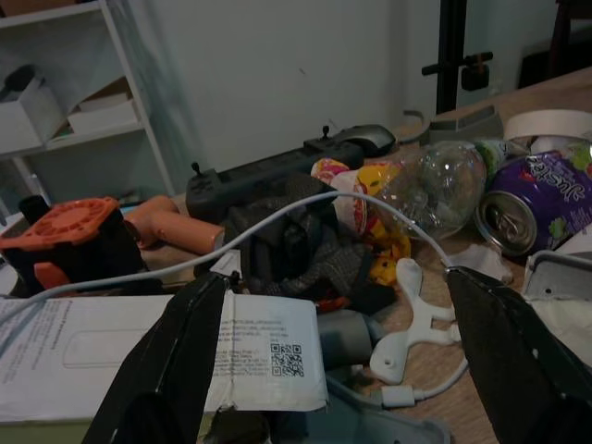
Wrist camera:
Q: checking depth order, the point at (70, 228) or the point at (41, 330) nearer the camera?
A: the point at (41, 330)
Q: Distance from camera to the point at (252, 166) minus distance to the glossy purple metal can at (527, 209): what is it? No need to be exact.
A: 186 millimeters
